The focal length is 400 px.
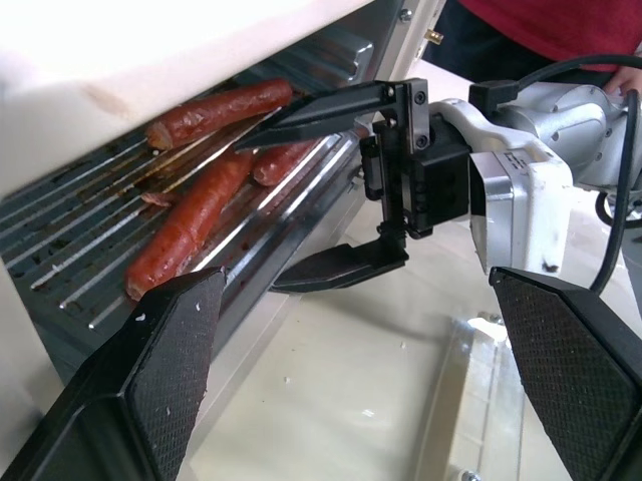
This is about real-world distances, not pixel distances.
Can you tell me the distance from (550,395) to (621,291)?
35.9 cm

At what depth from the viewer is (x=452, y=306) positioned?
0.288 meters

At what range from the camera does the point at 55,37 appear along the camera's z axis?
5.6 cm

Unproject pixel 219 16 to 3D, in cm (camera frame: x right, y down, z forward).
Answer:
(-1.9, -4.2, 7.3)

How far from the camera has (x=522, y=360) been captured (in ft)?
0.291

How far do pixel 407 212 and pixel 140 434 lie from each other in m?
0.156

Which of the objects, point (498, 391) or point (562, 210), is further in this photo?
point (498, 391)

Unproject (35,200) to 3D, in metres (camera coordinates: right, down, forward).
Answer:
(-0.132, -0.019, 0.181)

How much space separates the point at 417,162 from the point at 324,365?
129 millimetres

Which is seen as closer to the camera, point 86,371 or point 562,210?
point 86,371

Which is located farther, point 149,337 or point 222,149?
point 222,149

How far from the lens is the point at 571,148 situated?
0.682 ft

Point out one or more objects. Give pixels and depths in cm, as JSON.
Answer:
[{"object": "sausage tray", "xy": [216, 234], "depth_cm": 20.1}]

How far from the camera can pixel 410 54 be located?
0.245 metres

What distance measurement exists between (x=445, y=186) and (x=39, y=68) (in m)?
0.156

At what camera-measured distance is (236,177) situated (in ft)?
0.654

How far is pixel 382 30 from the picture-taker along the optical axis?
0.764ft

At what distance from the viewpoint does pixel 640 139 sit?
0.690ft
